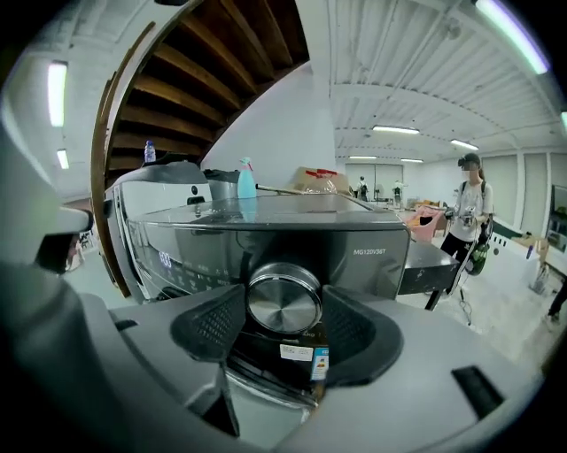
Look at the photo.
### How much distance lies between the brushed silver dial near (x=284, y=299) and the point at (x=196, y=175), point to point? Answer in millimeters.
roughly 850 mm

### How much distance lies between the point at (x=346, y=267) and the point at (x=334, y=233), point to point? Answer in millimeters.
roughly 30 mm

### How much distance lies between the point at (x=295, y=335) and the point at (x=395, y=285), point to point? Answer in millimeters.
roughly 115 mm

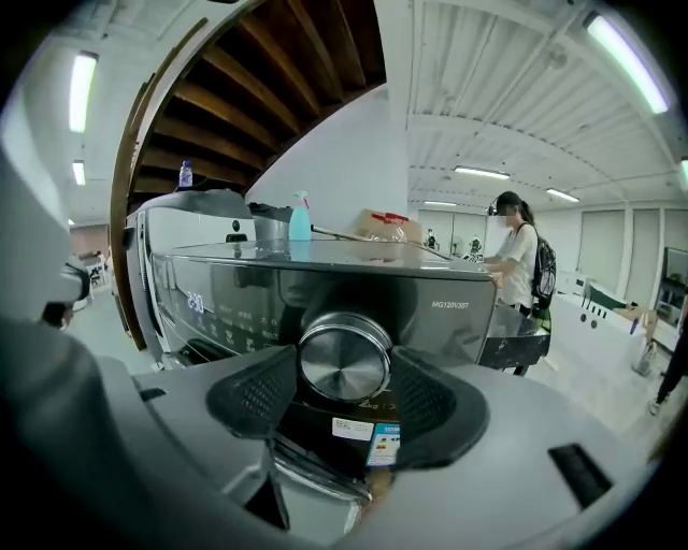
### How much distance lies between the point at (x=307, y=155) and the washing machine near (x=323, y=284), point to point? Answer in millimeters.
roughly 1839 mm

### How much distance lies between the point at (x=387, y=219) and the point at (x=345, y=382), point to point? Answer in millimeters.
roughly 854 mm

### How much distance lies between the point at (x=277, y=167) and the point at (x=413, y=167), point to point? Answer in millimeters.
roughly 3185 mm

